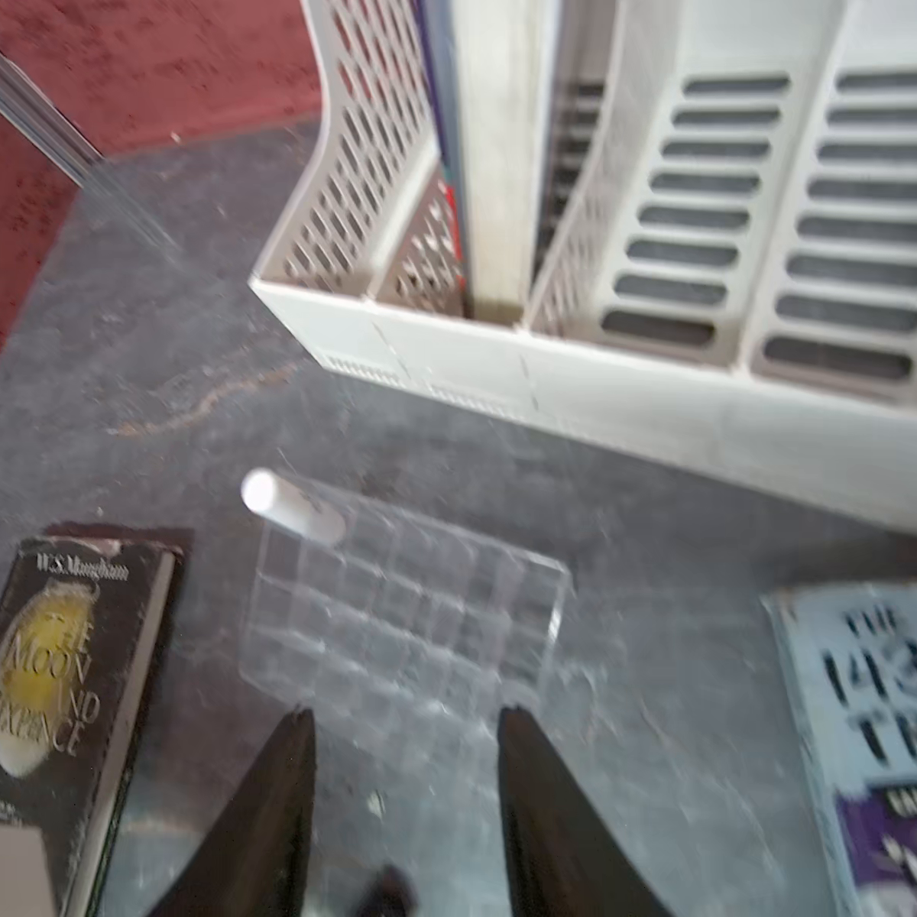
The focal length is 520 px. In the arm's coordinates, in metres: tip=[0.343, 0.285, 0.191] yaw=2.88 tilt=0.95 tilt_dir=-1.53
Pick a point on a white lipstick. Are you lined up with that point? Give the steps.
White lipstick: at (294, 504)
Spot straight below the gripper: (545, 719)
Gap right in the image ≈ -0.093 m
Gap up in the image ≈ 0.083 m
Image right, in the arm's axes = (cos(yaw), sin(yaw)) = (cos(2.88), sin(2.88)) = (-0.966, 0.259)
Image up, in the arm's axes = (-sin(yaw), cos(yaw)) = (-0.259, -0.966)
Move = gap right × image right + gap up × image up = -0.093 × (-0.966, 0.259) + 0.083 × (-0.259, -0.966) = (0.068, -0.104) m
Target = tip + move = (0.343, 0.285) + (0.068, -0.104) = (0.411, 0.181) m
Length of the move = √(0.068² + (-0.104)²) = 0.124 m
Lined up (within 0.02 m)? 0.124 ≥ 0.02, so no
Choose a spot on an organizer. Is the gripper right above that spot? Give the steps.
Organizer: at (403, 629)
Spot straight below the gripper: (545, 719)
Gap right in the image ≈ -0.072 m
Gap up in the image ≈ 0.040 m
Image right, in the arm's axes = (cos(yaw), sin(yaw)) = (cos(2.88), sin(2.88)) = (-0.966, 0.259)
Image up, in the arm's axes = (-sin(yaw), cos(yaw)) = (-0.259, -0.966)
Move = gap right × image right + gap up × image up = -0.072 × (-0.966, 0.259) + 0.040 × (-0.259, -0.966) = (0.059, -0.057) m
Target = tip + move = (0.343, 0.285) + (0.059, -0.057) = (0.402, 0.228) m
Length of the move = √(0.059² + (-0.057)²) = 0.082 m
Lined up (within 0.02 m)? 0.082 ≥ 0.02, so no
